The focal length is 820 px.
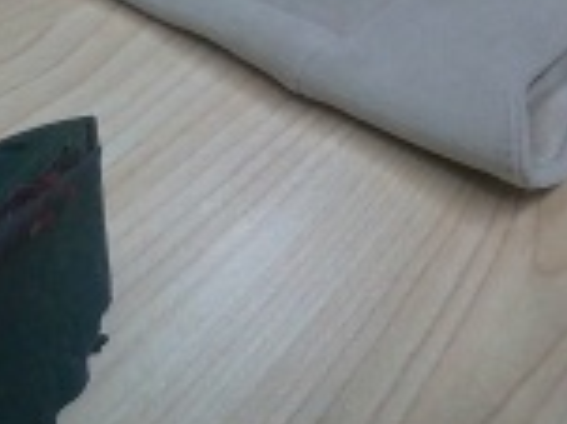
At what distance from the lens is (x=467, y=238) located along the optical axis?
0.164m

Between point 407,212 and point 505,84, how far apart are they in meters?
0.041

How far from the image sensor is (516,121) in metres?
0.173

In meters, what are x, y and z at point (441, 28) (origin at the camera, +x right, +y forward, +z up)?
(0.039, 0.198, 0.046)

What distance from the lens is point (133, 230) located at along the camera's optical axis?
16.3 centimetres

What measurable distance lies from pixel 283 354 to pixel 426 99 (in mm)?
69

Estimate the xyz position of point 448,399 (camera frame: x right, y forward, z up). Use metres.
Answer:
(0.028, 0.140, -0.032)

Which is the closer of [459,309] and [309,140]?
[459,309]

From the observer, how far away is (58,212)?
0.285ft

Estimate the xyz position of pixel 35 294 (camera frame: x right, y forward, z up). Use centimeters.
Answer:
(-2.4, 8.2, -0.8)

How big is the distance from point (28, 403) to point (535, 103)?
0.142 m

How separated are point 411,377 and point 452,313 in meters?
0.016

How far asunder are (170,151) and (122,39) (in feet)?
0.137

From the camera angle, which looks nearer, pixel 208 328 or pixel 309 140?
pixel 208 328

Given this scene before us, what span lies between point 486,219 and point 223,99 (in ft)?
0.216

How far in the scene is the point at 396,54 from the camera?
0.192m

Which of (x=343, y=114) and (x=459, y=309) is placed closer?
(x=459, y=309)

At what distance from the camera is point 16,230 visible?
0.078 meters

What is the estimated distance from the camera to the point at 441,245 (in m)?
0.162

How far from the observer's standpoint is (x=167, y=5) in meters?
0.205

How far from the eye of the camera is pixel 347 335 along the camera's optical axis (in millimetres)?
148
